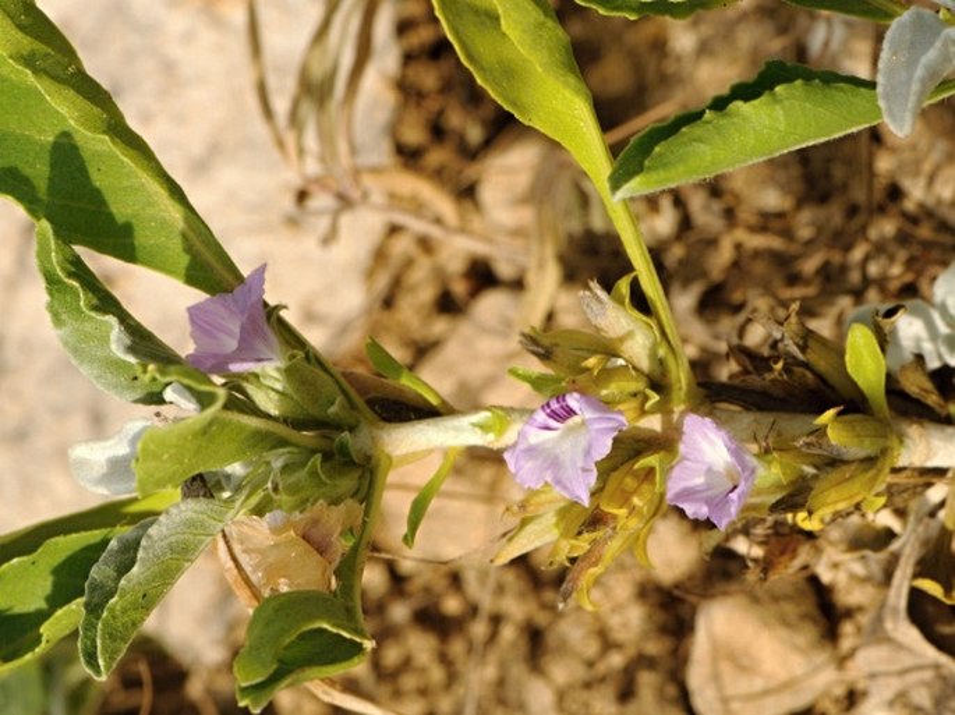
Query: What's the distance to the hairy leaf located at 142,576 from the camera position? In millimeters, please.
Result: 244 millimeters
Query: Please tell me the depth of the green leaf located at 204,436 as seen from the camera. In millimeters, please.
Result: 236 millimeters
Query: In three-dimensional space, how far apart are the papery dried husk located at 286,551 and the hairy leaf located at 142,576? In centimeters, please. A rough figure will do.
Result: 2 centimeters
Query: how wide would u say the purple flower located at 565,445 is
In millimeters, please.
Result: 14 millimeters
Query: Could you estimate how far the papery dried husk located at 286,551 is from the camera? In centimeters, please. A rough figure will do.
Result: 25 centimeters
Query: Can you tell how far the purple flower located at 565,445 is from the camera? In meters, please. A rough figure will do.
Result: 0.25 meters
